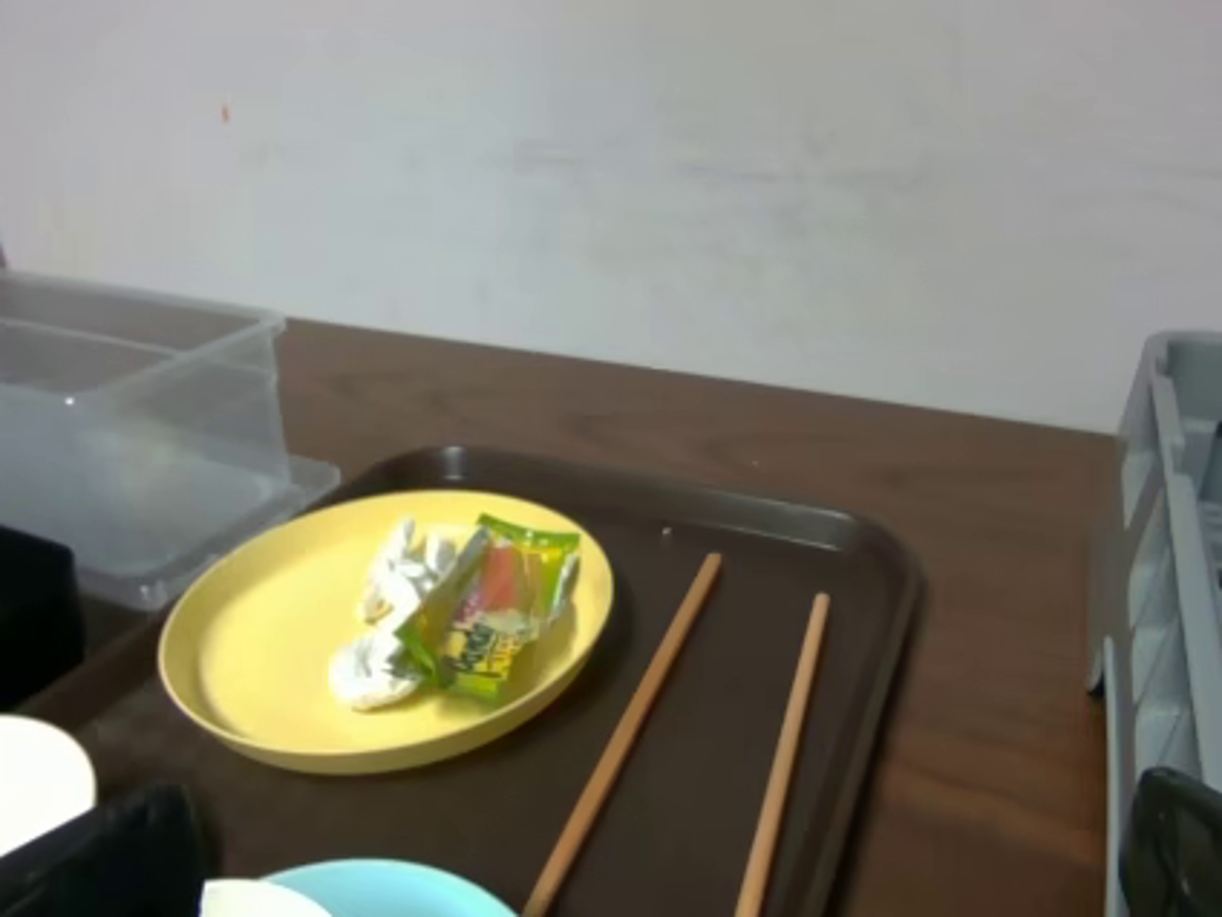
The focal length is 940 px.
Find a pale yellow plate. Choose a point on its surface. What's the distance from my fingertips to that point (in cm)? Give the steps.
Where the fingertips would meet: pixel (640, 858), depth: about 9.5 cm
Pale yellow plate: pixel (263, 618), depth: about 41.1 cm
Ahead = object depth - fingertip depth = 41.1 - 9.5 = 31.6 cm
Right of the fingertips: about -16.7 cm
Down from the fingertips: about 1.1 cm
Straight-line distance = sqrt(ahead^2 + right^2 + down^2) = sqrt(31.6^2 + (-16.7)^2 + 1.1^2) = 35.8 cm
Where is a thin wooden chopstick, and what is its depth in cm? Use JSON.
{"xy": [629, 725], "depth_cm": 34.8}
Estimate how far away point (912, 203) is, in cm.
55.5
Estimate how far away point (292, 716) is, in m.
0.36
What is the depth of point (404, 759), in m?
0.33
